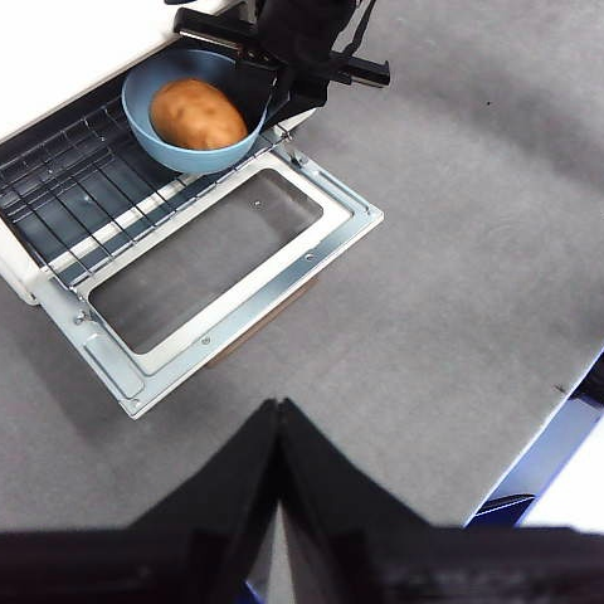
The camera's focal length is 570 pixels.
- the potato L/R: left
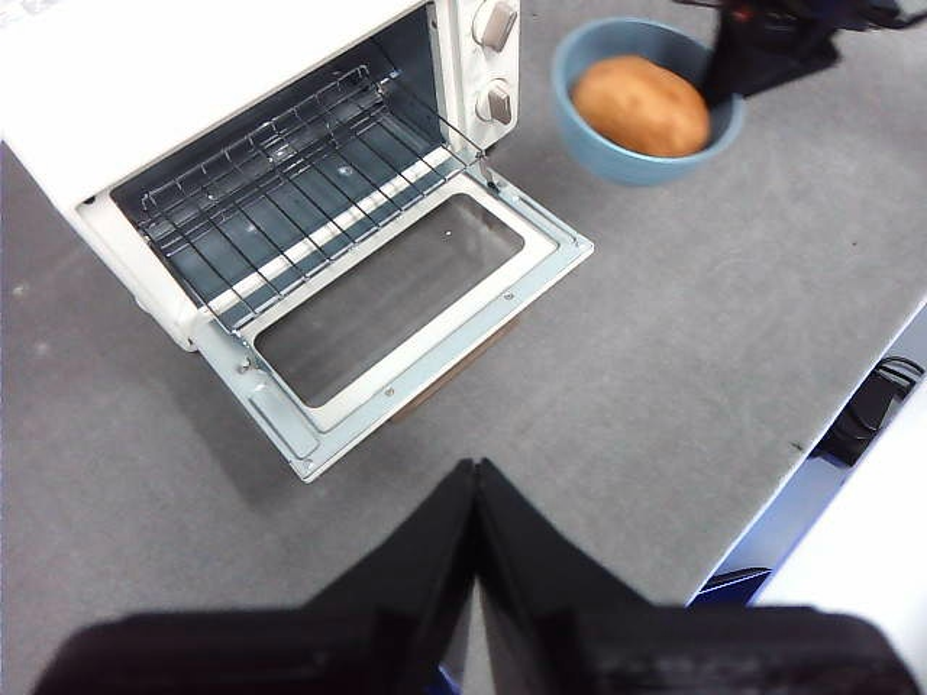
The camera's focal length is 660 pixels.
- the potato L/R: right
